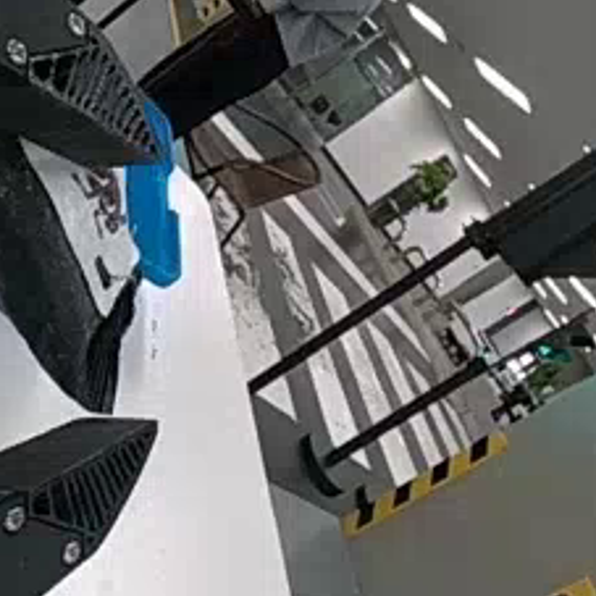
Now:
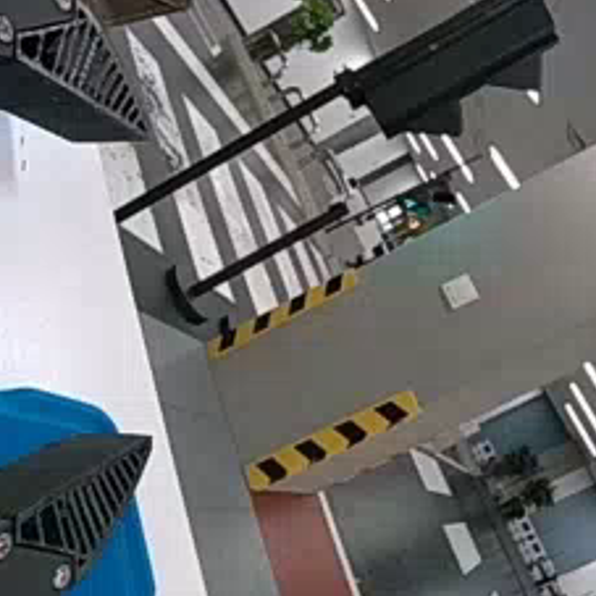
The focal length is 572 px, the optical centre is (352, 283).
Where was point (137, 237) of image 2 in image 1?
[272, 405]
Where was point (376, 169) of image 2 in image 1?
[502, 318]
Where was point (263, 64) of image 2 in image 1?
[384, 229]
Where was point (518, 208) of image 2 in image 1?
out of view
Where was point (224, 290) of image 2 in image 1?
[360, 457]
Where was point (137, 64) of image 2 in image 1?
[271, 238]
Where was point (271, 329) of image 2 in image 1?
[413, 502]
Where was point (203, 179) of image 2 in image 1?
[334, 344]
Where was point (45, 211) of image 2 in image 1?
[175, 404]
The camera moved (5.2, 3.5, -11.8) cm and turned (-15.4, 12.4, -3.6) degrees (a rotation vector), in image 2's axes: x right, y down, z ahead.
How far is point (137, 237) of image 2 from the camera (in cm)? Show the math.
Match in image 1: (272, 405)
Lens distortion: small
Corrected for the turn = (272, 405) rotated by (15.4, -12.4, 3.6) degrees = (139, 242)
Disparity in y = 242 - 237 = 5 px, too small to triangulate
Depth ≈ 263.6 cm
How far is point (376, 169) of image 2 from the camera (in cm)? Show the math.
Match in image 1: (502, 318)
Lens distortion: small
Corrected for the turn = (502, 318) rotated by (15.4, -12.4, 3.6) degrees = (378, 169)
Disparity in x = 378 - 376 = 2 px, too small to triangulate
Depth ≈ 813.3 cm
